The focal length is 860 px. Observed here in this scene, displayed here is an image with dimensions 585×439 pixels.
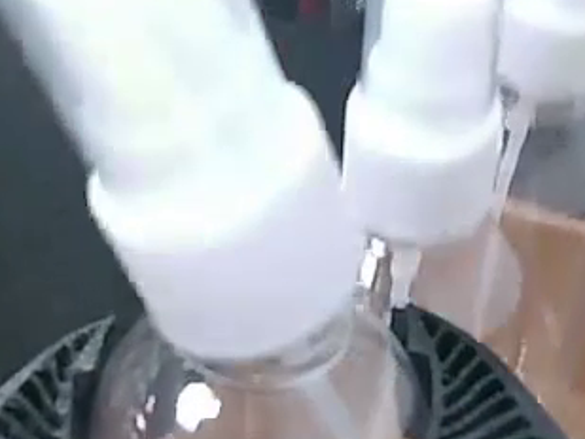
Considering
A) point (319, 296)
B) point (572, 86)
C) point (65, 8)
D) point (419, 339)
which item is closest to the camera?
point (65, 8)

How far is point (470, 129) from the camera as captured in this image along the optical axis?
117 mm

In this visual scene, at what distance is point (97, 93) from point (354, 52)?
0.30 meters

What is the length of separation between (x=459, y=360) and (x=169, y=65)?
0.06 metres

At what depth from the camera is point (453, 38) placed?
0.357 ft

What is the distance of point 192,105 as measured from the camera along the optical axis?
0.247 feet

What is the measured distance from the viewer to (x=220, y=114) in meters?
0.08

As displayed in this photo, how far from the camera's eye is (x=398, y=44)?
0.11 metres

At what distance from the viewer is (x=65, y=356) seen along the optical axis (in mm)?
112

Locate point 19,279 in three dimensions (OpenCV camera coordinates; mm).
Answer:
(-86, 19, 267)

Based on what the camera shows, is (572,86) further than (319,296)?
Yes

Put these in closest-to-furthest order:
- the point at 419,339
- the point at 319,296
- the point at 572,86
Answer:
1. the point at 319,296
2. the point at 419,339
3. the point at 572,86

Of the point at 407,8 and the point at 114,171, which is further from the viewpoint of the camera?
the point at 407,8

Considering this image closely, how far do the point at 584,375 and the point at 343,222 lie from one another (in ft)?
0.50

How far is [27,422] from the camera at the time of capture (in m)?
0.10

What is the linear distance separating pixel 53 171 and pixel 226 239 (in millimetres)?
241

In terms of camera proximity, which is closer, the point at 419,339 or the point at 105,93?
the point at 105,93

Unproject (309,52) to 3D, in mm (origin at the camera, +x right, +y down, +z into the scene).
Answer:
(7, -72, 369)

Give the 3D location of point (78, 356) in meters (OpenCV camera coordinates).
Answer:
(-0.028, 0.018, 0.112)

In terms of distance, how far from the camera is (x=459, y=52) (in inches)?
4.32

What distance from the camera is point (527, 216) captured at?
6.39 inches

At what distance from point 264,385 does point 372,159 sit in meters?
0.04
